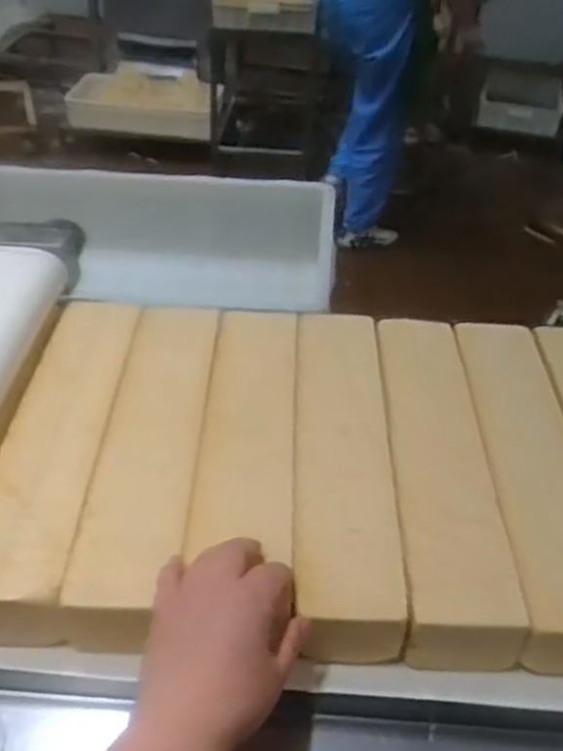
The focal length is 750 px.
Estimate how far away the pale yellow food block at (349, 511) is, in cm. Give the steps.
Edges: (325, 315), (358, 663)
Actual span ~ 29.1 cm
Span in pixels = sqrt((358 - 325)**2 + (663 - 315)**2) = 350 px
Depth = focal length * actual span / span in pixels = 750 * 29.1 / 350 = 62.4 cm
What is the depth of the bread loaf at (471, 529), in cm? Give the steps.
Edges: (447, 326), (465, 671)
Actual span ~ 29.0 cm
Span in pixels = sqrt((465 - 447)**2 + (671 - 326)**2) = 345 px
Depth = focal length * actual span / span in pixels = 750 * 29.0 / 345 = 63.0 cm
